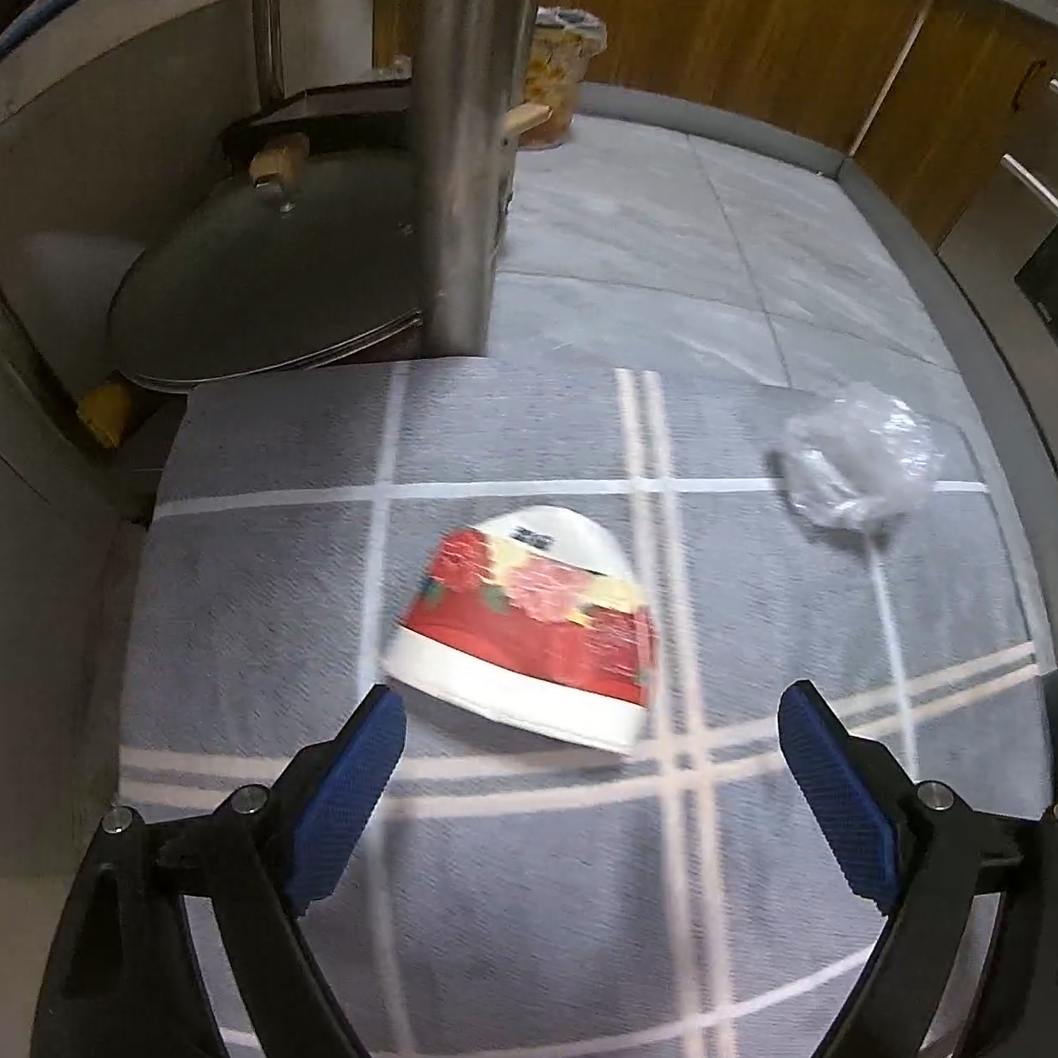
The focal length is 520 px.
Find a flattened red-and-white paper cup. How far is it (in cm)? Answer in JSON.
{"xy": [529, 638], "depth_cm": 17.5}
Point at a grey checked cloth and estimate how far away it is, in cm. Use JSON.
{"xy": [508, 888], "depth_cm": 16.3}
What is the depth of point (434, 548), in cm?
21.0
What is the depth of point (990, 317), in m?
0.65
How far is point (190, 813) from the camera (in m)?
0.14
